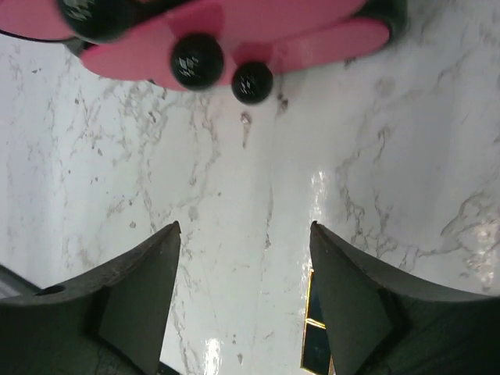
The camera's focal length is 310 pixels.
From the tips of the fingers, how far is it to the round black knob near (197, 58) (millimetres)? Approx. 91 millimetres
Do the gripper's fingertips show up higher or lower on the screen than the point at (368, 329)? Higher
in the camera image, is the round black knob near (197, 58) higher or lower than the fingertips Higher
